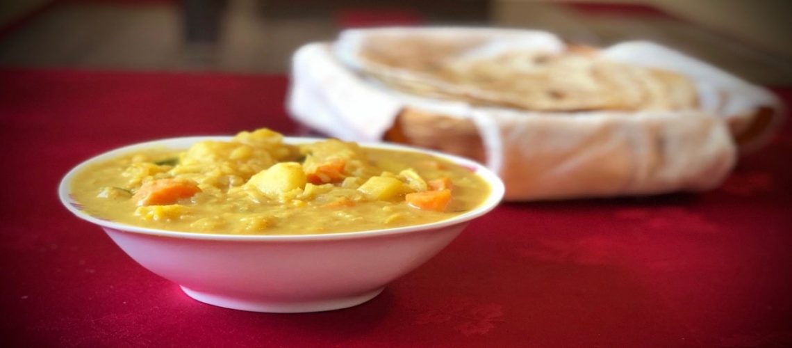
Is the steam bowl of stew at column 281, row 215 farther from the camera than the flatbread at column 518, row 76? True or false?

False

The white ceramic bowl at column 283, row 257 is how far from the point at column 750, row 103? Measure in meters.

0.397

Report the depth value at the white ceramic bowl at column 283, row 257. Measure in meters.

0.493

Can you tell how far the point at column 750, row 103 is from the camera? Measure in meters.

0.801

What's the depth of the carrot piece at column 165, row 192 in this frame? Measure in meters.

0.516

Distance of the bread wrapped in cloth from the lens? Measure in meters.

0.711

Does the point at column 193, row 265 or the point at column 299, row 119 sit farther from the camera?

point at column 299, row 119

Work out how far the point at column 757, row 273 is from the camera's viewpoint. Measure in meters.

0.618

